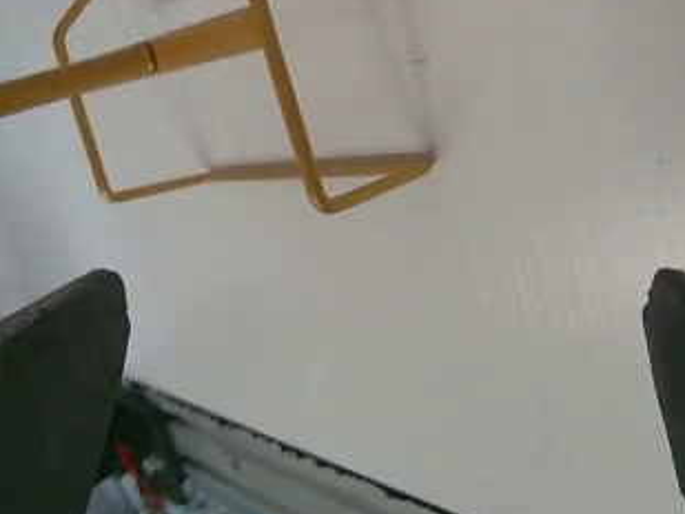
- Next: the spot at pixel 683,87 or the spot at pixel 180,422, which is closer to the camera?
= spot at pixel 683,87
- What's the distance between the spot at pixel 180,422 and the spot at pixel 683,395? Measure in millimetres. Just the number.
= 451
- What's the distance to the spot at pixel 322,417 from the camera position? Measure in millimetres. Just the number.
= 398
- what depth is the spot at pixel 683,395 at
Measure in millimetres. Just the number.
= 129
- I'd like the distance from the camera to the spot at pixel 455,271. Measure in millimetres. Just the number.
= 283
